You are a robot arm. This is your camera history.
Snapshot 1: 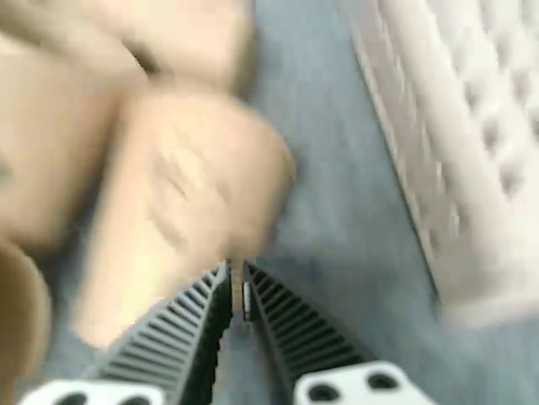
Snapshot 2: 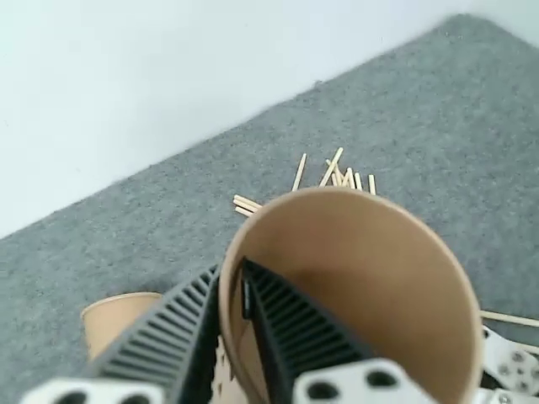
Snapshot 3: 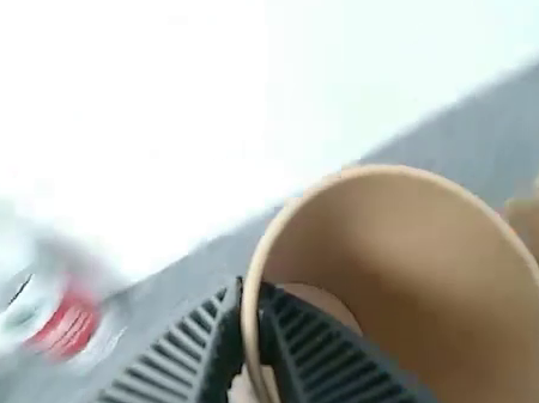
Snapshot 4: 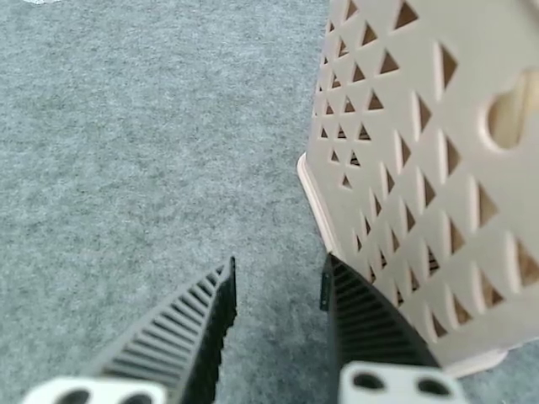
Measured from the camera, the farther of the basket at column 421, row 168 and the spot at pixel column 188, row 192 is the spot at pixel column 188, row 192.
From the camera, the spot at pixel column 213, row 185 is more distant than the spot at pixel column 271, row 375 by 39 millimeters.
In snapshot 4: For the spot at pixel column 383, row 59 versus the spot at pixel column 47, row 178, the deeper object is the spot at pixel column 47, row 178.
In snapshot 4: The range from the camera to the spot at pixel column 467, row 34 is 79 millimeters.
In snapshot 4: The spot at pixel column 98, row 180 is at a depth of 195 millimeters.
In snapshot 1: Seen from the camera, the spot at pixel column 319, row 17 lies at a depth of 209 millimeters.
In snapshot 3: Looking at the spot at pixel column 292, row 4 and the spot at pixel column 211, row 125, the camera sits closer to the spot at pixel column 292, row 4.
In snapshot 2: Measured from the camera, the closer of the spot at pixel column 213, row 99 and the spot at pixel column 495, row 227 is the spot at pixel column 495, row 227.
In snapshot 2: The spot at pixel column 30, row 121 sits 377 millimeters from the camera.
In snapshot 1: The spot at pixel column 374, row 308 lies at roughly 160 millimeters from the camera.
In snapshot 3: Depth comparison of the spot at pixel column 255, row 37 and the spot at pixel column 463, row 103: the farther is the spot at pixel column 463, row 103.
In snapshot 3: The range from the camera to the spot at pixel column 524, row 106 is 486 millimeters.
